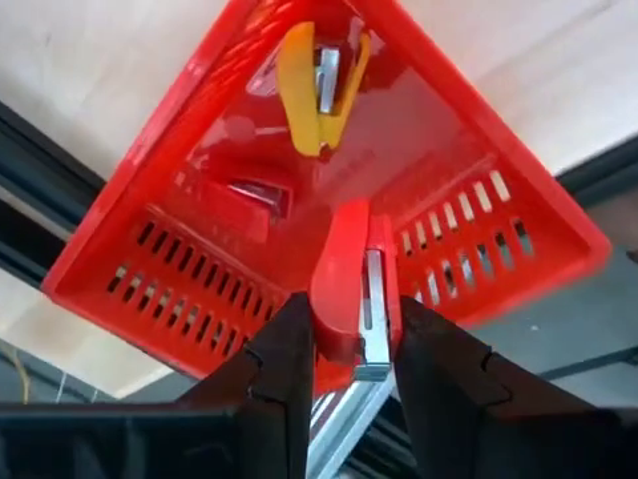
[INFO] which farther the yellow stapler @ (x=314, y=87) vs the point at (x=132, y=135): The point at (x=132, y=135).
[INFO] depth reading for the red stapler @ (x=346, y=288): 95 mm.
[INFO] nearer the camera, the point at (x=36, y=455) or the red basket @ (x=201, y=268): The point at (x=36, y=455).
